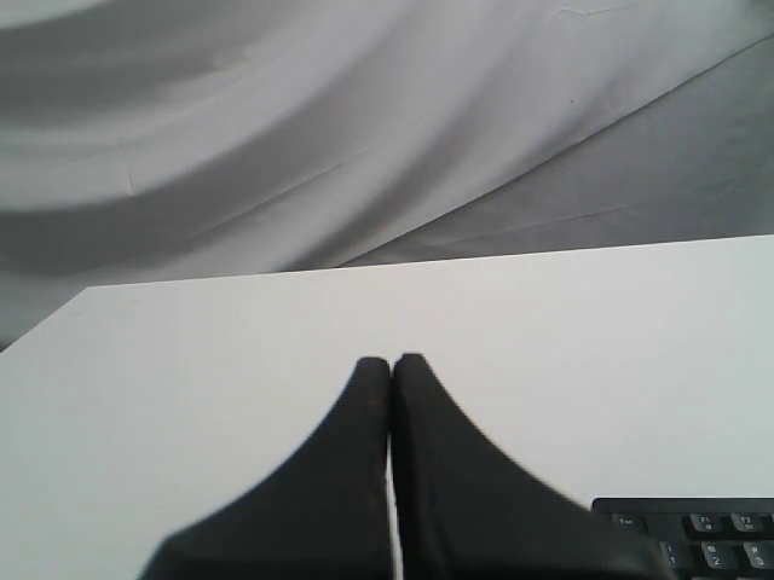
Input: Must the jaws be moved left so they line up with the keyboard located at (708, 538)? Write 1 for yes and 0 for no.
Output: 0
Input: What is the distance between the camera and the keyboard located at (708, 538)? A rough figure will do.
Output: 282 mm
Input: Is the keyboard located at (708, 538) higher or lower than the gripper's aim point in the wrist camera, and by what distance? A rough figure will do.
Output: 148 mm down
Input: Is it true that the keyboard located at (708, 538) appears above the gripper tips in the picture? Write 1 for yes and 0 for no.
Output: 0
